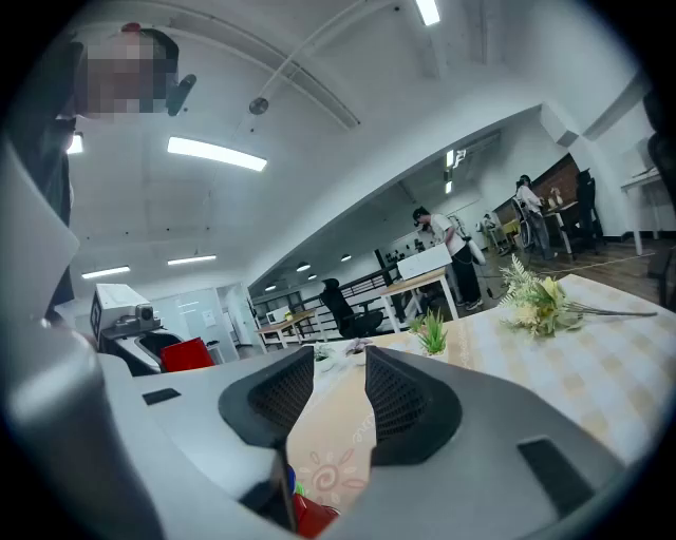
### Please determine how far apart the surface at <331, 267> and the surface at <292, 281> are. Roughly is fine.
5 ft

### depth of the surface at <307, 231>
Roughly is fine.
10 ft

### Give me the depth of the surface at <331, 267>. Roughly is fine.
20 ft

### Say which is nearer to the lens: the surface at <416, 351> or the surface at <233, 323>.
the surface at <416, 351>

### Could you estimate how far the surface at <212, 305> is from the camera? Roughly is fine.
13 ft

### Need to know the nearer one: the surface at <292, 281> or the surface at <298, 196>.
the surface at <298, 196>

